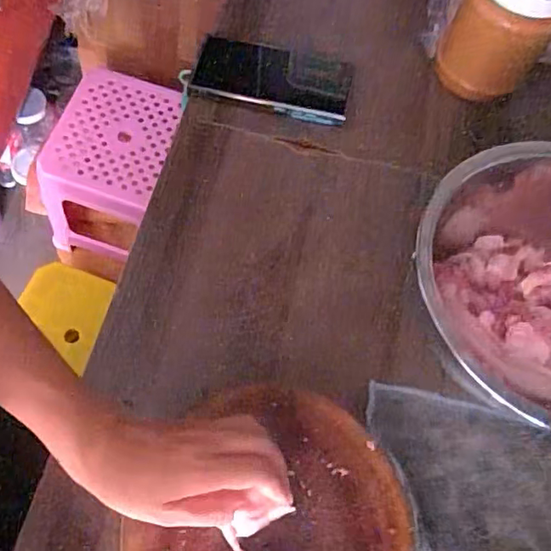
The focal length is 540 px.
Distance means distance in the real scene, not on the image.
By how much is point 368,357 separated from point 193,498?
7.78 inches

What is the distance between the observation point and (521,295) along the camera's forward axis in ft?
1.472

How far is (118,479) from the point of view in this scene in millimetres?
333

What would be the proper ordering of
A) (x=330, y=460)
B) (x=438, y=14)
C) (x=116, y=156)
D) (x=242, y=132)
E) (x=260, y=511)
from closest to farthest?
(x=260, y=511) → (x=330, y=460) → (x=242, y=132) → (x=438, y=14) → (x=116, y=156)

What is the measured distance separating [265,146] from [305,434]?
289 millimetres

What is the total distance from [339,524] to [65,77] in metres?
1.485

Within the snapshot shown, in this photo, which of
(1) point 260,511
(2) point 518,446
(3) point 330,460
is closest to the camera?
(1) point 260,511

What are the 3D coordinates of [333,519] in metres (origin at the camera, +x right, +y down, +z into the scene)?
(0.040, 0.172, 0.382)

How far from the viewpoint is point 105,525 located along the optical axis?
1.276 ft

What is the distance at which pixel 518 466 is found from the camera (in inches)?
17.50

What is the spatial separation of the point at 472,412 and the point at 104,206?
25.29 inches

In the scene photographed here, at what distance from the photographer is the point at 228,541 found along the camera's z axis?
1.187 ft

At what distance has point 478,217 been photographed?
504 millimetres

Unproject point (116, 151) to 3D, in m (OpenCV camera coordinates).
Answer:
(-0.262, -0.203, 0.880)

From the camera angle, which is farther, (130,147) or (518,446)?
(130,147)

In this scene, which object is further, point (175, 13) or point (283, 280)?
point (175, 13)

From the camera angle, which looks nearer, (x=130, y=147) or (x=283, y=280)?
(x=283, y=280)

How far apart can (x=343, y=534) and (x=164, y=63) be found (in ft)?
3.025

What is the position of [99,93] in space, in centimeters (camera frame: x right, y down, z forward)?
(-30.2, -30.8, 91.1)

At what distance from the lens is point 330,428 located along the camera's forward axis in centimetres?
41.0

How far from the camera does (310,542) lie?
371 mm

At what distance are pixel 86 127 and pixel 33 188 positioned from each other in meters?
0.211

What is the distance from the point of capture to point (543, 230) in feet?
1.661
